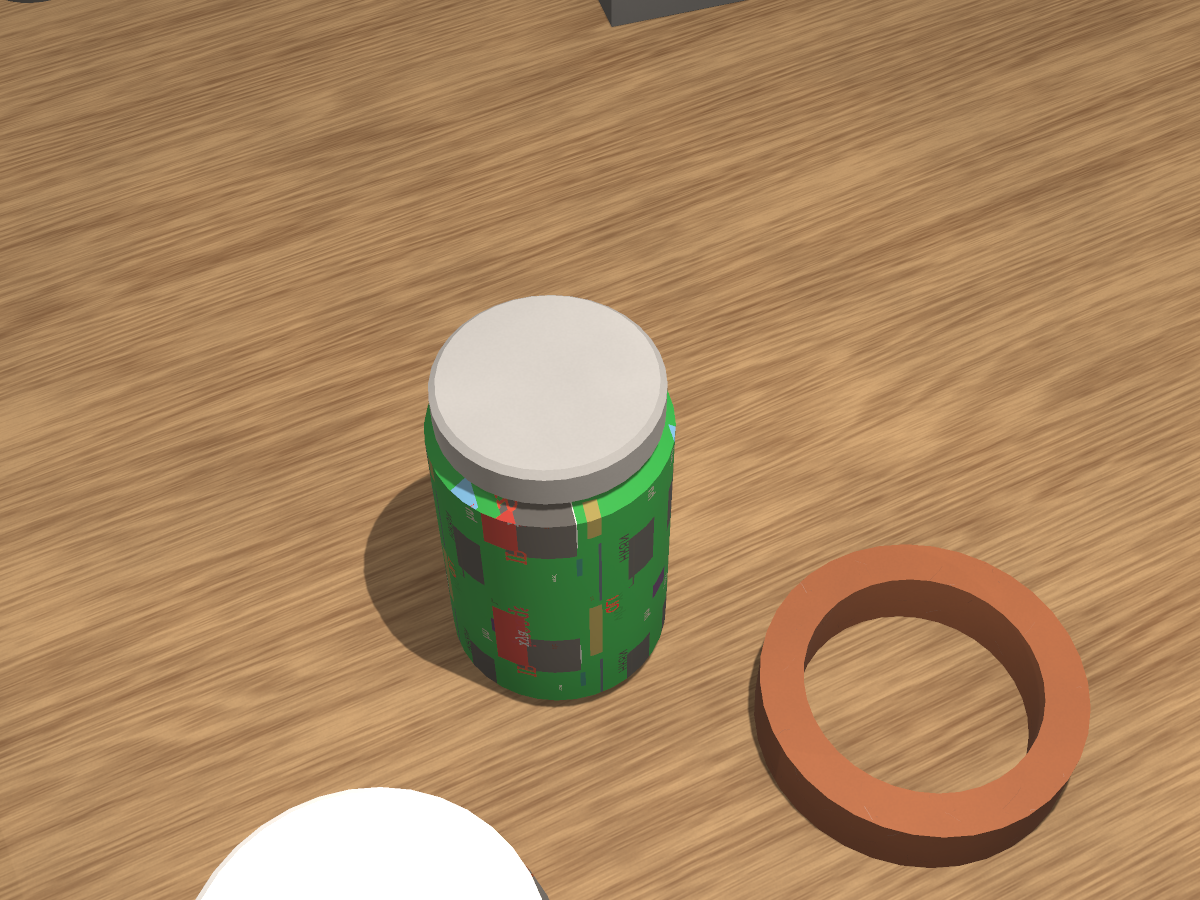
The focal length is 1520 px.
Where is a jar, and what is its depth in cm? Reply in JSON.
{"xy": [553, 492], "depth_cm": 40.9}
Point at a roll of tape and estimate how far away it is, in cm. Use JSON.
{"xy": [960, 607], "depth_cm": 51.0}
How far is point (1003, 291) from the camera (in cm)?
61.5
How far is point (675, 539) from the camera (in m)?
0.544
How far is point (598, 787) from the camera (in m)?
0.487
